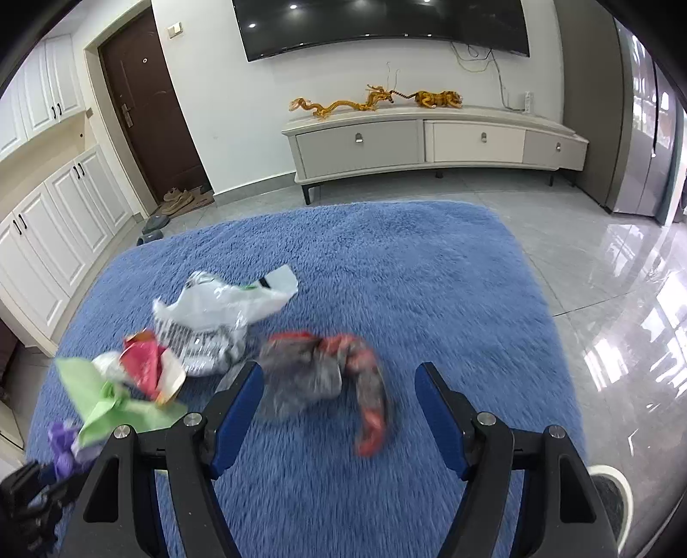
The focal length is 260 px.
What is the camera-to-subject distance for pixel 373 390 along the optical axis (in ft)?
0.383

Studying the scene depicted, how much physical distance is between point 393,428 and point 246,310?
0.098 m

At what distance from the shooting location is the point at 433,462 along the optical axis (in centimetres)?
10.3

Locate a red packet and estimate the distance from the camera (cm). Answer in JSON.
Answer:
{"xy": [146, 365], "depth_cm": 12.6}

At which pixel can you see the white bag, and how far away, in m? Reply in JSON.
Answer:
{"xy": [215, 309], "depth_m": 0.143}

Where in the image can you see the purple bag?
[65,442]

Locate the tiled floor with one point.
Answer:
(601, 266)

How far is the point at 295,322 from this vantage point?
0.575ft

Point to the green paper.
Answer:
(103, 404)

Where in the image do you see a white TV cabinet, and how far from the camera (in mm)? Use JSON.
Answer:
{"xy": [430, 142], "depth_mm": 1030}

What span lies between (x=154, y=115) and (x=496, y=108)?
247.6 cm

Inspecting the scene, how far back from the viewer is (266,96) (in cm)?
103.7

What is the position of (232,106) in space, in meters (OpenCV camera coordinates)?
(-0.572, -1.036, 1.055)

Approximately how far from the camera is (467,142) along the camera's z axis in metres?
1.011

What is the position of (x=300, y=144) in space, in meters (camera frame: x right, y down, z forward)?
(-0.174, -0.686, 1.022)

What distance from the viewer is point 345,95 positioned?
3.474 feet

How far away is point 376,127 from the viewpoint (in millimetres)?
979

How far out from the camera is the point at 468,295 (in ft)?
0.533

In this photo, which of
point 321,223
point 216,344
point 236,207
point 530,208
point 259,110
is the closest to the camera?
point 216,344

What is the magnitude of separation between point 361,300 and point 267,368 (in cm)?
7.9

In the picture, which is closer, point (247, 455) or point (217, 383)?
point (247, 455)

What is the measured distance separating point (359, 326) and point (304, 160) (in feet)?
3.748

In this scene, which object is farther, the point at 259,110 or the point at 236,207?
the point at 236,207
